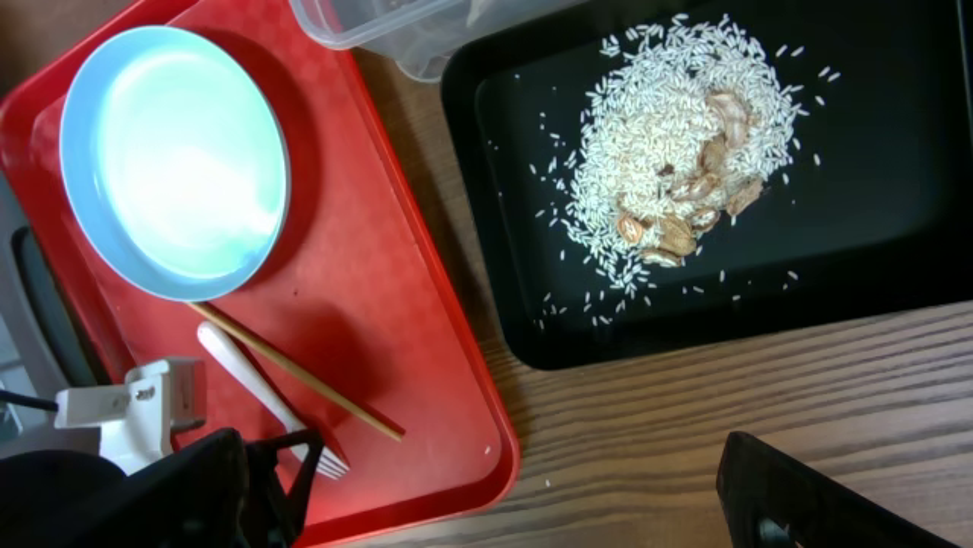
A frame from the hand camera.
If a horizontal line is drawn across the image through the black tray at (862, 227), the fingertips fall below it.
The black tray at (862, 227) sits 275 mm from the gripper's fingertips.
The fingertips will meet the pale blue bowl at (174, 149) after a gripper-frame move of 221 mm left, 6 mm up and 280 mm forward.
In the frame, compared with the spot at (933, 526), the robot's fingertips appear higher.
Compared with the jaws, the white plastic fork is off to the left.
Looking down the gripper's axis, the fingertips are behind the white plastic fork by 240 mm.
